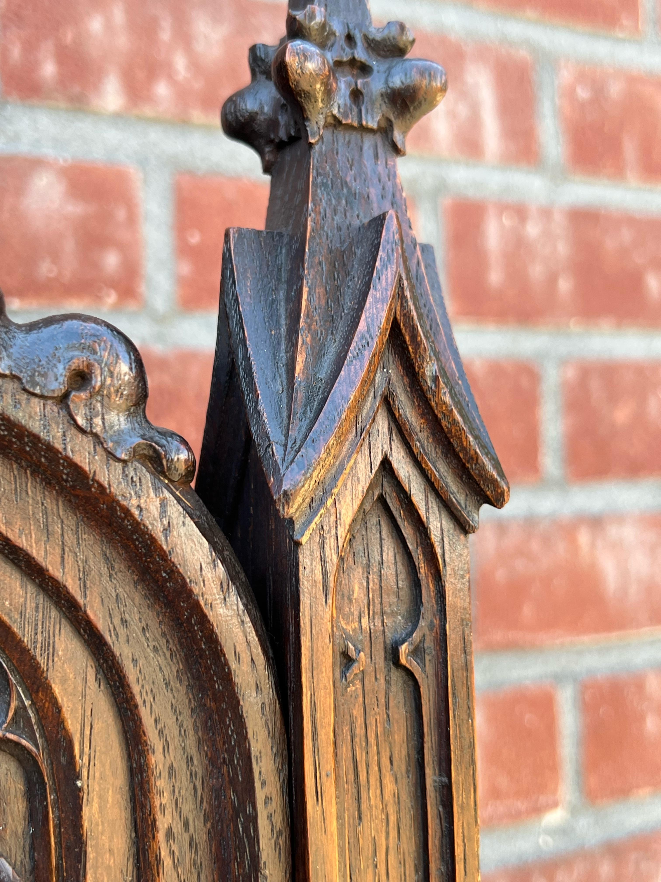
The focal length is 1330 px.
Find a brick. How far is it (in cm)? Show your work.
Pixel: (210, 229)
Opposite edges: (185, 309), (229, 178)
Size in the image = √((229 − 185)² + (309 − 178)²) = 138 px
Physical size ≈ 6.2 cm
Distance from the camera = focal length × physical size ÷ size in the image = 1330 × 6.2 ÷ 138 = 59.8 cm
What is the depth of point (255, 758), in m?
0.375
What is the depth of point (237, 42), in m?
0.606
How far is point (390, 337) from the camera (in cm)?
38.5
